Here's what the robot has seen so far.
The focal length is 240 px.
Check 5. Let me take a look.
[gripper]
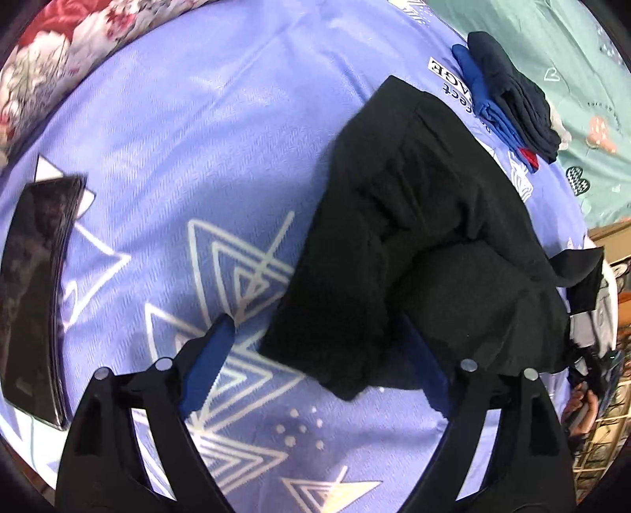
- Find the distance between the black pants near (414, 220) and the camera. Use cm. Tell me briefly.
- 14.0cm from the camera.
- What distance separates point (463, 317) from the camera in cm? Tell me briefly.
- Roughly 13.6cm from the viewpoint.
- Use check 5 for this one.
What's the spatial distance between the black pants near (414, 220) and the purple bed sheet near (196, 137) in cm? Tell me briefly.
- It comes to 14.6cm.
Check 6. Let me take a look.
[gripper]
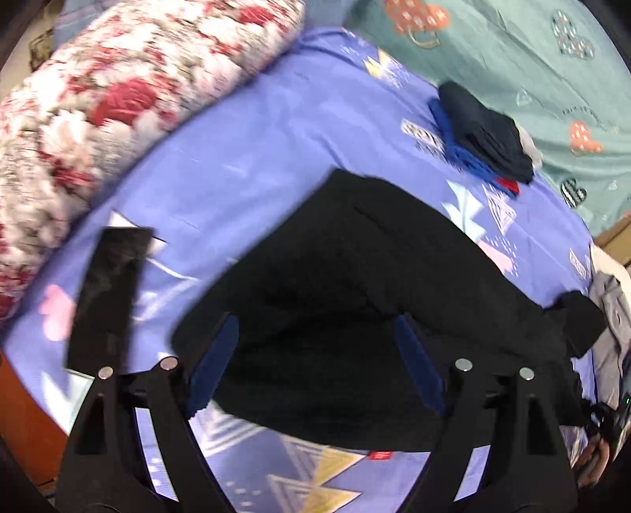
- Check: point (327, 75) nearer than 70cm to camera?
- Yes
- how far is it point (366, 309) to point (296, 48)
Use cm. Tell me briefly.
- Around 52.8cm, point to point.
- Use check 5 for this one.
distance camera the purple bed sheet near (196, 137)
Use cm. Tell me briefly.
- I'd estimate 12.9cm.
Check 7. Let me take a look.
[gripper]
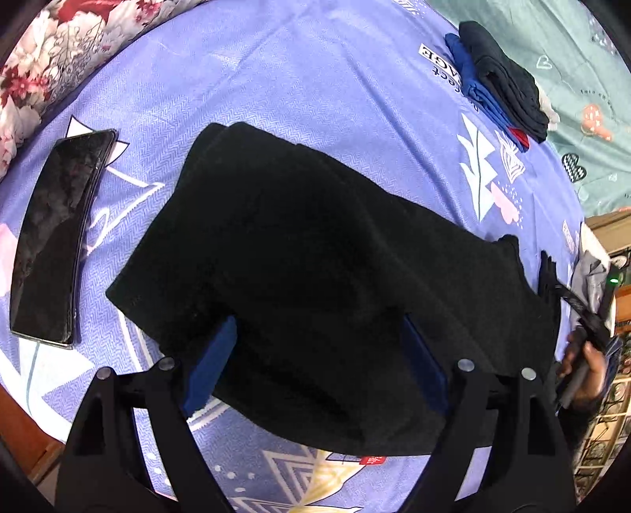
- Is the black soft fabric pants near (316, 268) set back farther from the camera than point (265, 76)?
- No
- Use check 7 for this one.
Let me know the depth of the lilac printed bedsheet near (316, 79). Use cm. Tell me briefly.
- It's 18.4cm away.
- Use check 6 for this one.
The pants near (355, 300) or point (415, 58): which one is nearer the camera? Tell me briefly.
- The pants near (355, 300) is the nearer one.
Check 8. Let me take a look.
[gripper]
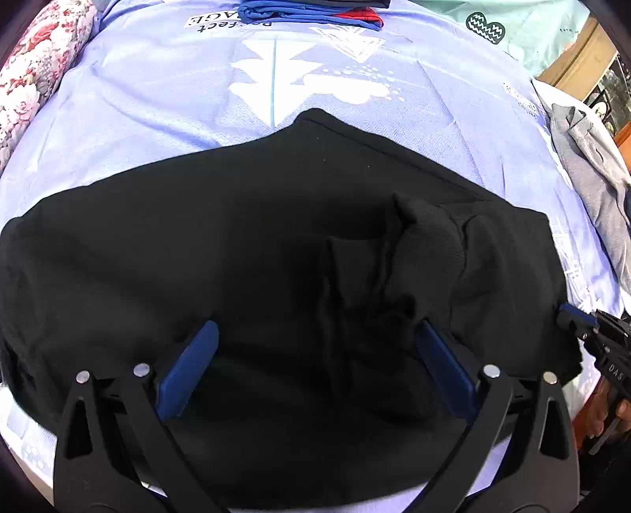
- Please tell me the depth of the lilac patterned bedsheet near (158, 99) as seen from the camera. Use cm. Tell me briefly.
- About 16.1cm from the camera.
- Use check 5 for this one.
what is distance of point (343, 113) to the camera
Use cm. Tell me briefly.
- Maybe 17.0cm.
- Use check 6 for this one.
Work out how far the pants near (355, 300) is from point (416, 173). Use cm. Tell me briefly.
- That's roughly 22.5cm.
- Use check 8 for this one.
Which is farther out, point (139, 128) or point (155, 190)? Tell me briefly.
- It would be point (139, 128).
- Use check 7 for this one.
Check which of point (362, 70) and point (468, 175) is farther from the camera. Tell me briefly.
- That's point (468, 175).
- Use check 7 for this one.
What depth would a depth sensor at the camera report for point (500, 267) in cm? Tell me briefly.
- The depth is 16.7cm.
